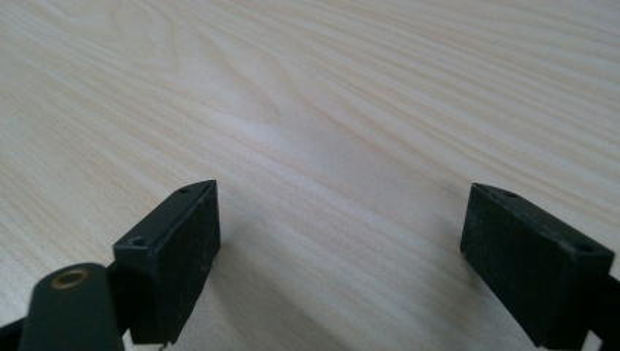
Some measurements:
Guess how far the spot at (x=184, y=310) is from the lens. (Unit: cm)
7.2
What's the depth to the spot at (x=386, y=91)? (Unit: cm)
13.7
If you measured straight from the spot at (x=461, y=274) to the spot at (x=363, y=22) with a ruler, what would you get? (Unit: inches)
4.9
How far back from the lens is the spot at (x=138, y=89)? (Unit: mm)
137
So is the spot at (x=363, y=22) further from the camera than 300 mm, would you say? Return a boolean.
false
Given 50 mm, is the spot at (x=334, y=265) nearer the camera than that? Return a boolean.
false
